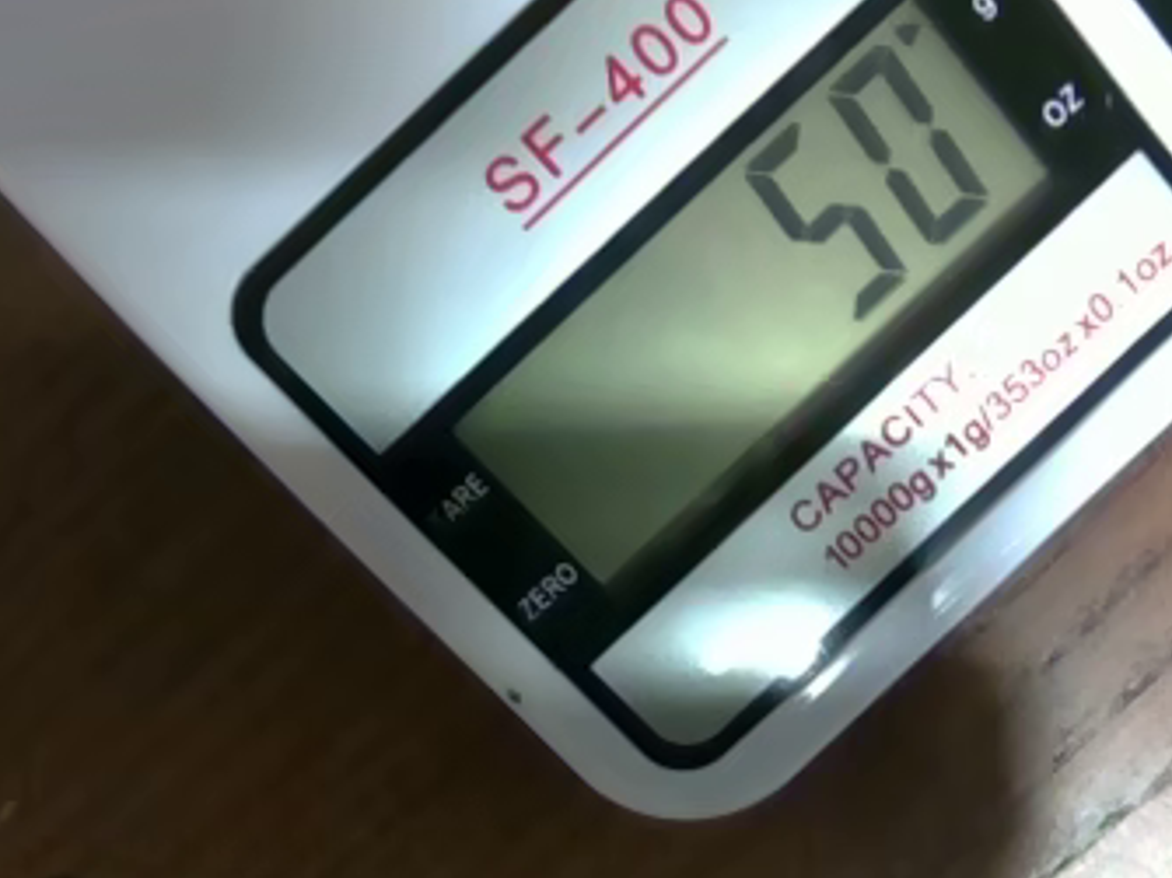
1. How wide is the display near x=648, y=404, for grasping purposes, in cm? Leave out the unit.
1.9
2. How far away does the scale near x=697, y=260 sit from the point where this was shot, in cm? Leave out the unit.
9.4
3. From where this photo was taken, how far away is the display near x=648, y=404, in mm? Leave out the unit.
95
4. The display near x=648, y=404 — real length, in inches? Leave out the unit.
2.0
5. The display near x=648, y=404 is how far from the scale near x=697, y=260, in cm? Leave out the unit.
1.2
